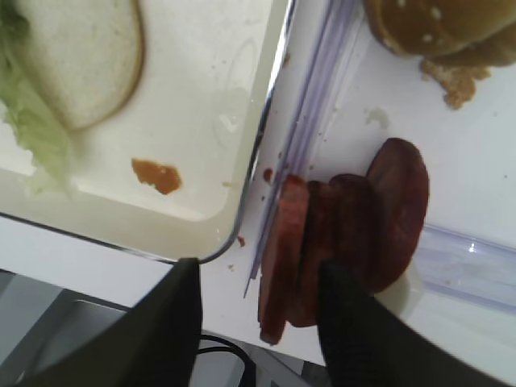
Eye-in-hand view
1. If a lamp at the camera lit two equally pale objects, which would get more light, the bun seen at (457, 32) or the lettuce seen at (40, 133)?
the bun
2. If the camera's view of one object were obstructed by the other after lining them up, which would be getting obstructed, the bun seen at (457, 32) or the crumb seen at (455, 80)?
the crumb
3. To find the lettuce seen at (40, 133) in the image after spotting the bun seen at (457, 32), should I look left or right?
left
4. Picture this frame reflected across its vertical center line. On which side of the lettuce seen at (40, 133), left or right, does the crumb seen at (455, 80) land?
left
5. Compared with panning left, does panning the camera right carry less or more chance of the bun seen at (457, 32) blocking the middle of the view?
more
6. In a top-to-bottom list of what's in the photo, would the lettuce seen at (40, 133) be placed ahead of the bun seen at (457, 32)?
no
